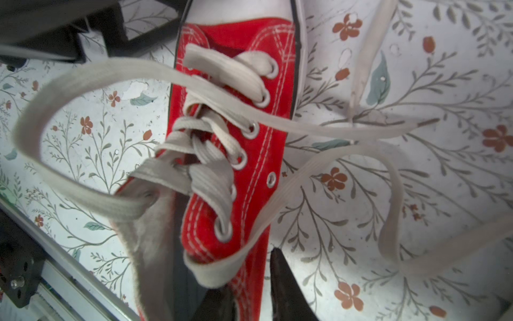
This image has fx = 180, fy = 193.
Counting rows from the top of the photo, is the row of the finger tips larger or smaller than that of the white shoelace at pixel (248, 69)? larger
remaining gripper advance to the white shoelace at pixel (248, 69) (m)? 0.029 meters
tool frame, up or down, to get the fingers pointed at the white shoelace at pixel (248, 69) up
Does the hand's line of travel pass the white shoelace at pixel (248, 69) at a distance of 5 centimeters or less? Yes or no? no
